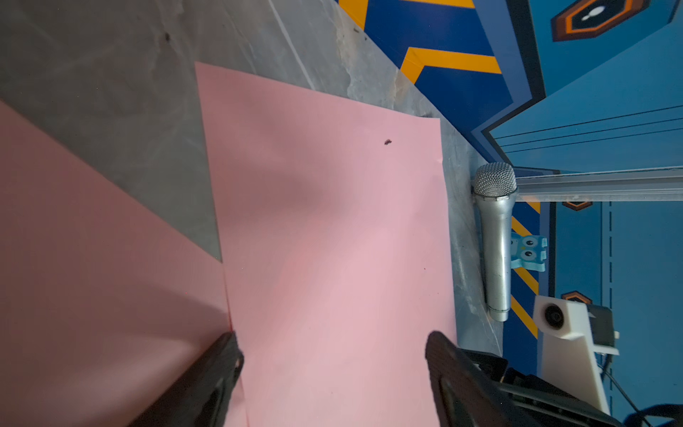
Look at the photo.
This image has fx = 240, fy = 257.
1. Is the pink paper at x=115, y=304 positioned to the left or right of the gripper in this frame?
left
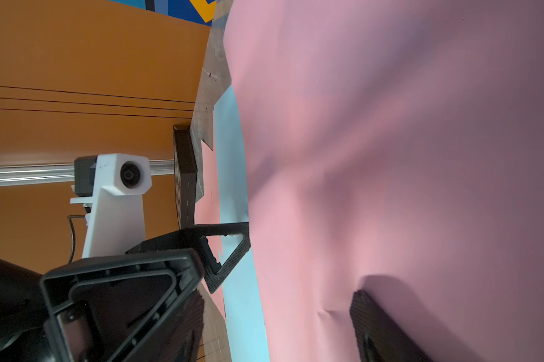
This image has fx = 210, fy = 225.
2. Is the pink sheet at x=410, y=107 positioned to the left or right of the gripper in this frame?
right
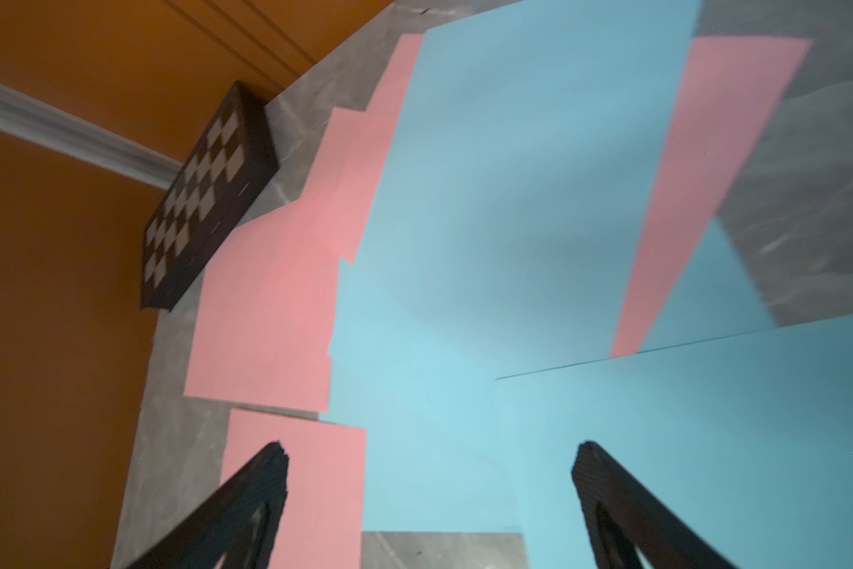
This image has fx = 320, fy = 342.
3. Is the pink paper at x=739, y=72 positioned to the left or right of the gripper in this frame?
right
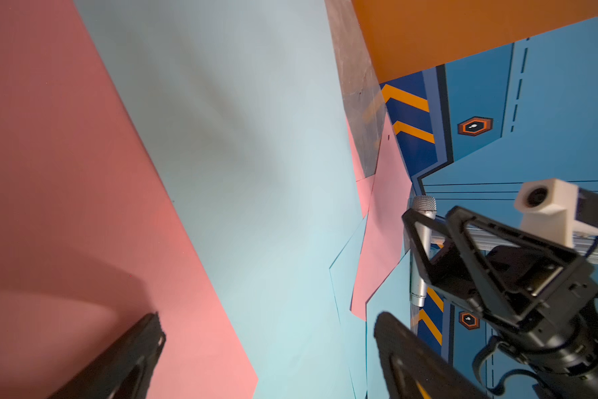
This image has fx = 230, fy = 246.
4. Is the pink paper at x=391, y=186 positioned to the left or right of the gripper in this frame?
right
